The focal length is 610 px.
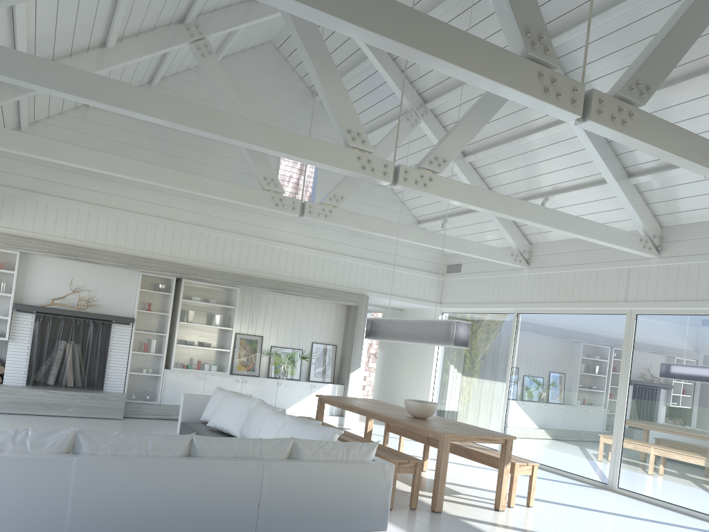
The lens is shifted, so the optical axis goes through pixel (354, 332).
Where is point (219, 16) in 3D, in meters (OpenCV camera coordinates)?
(-1.64, -3.83, 7.39)

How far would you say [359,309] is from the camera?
1095 centimetres

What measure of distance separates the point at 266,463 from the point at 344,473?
0.64 meters

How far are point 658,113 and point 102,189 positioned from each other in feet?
24.2

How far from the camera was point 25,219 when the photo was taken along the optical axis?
852cm

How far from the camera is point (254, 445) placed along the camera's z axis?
14.3ft

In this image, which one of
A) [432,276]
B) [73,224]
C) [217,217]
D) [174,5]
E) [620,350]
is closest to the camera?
[174,5]

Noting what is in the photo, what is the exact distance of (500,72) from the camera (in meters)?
3.56

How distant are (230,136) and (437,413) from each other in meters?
7.71

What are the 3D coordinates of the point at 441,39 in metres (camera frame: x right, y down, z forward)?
(0.48, -1.61, 3.36)

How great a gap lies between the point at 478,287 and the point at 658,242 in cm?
355

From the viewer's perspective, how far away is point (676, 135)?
4316 millimetres

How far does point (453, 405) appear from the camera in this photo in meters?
11.3

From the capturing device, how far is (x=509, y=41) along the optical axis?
371 centimetres

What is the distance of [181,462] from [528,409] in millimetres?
6743

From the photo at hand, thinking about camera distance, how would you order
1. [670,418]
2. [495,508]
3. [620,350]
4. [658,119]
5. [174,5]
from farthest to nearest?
1. [620,350]
2. [670,418]
3. [174,5]
4. [495,508]
5. [658,119]

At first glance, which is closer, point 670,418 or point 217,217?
point 670,418

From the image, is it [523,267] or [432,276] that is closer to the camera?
[523,267]

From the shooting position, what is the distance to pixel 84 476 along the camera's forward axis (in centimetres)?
374

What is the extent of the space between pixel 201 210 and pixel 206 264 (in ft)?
2.80

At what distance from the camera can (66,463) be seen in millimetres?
3696

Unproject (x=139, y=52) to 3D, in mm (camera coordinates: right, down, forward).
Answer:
(-2460, -3210, 6983)

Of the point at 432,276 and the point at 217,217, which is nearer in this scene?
the point at 217,217
